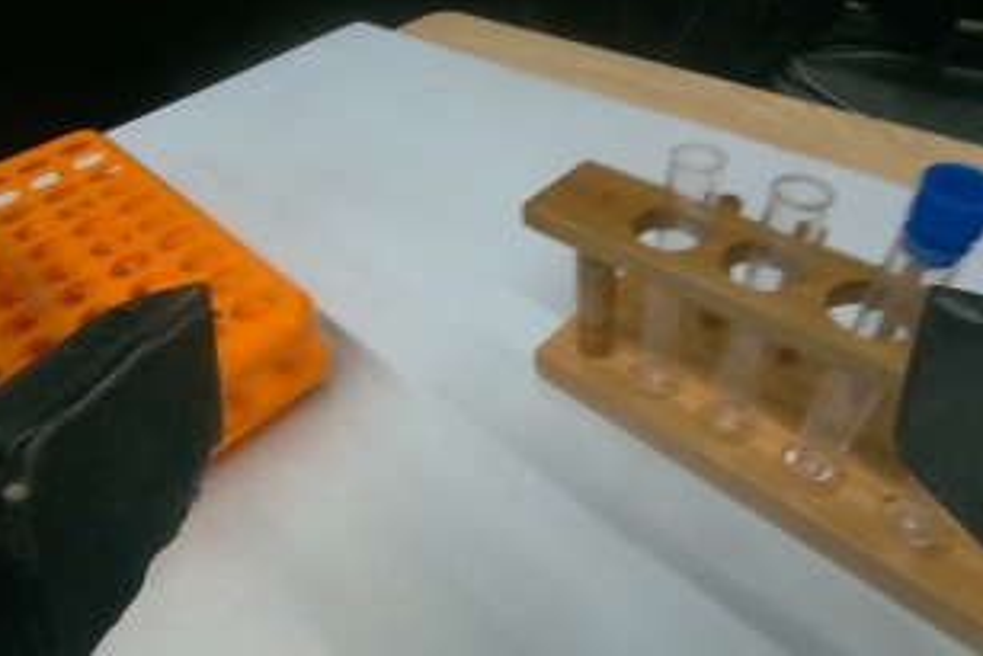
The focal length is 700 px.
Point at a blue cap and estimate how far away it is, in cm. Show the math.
Location: (958, 196)
Endpoints: (917, 261), (975, 169)
Span in the image = sqrt((975 - 917)^2 + (261 - 169)^2) = 109 px
Real span ≈ 2.2 cm
Distance from the camera = focal length * real span / span in the image = 700 * 2.2 / 109 = 14.1 cm
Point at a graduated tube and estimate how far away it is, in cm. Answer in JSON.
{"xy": [696, 164], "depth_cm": 19.1}
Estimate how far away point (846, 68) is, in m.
1.79
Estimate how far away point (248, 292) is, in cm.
26.8
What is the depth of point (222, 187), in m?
0.43
